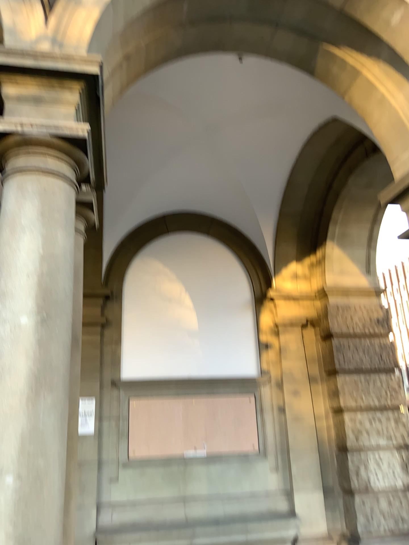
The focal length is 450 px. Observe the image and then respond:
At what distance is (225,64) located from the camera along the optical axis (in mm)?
4375

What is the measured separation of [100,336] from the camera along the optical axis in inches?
112

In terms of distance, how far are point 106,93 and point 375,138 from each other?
7.93 ft

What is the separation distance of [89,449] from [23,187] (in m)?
1.49

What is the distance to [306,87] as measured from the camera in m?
4.51

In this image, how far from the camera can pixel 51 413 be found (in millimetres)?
1932

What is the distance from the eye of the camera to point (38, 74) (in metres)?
2.36

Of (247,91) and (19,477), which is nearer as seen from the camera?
(19,477)

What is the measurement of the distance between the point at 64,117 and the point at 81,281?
1.06 metres

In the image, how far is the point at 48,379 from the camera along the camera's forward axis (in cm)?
194

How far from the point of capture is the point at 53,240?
2.13m

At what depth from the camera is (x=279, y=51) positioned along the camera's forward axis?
4102 millimetres

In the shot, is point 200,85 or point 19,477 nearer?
point 19,477

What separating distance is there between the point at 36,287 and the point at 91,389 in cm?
98

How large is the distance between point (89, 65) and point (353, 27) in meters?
2.39

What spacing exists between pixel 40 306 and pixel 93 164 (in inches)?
44.7

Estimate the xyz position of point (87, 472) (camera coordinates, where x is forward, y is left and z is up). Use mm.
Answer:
(2514, 647, -1146)

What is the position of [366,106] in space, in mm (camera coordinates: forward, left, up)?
(3996, -1440, 1419)

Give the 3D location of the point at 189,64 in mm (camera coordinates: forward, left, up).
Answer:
(4305, 133, 1934)

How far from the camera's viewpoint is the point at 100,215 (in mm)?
3096
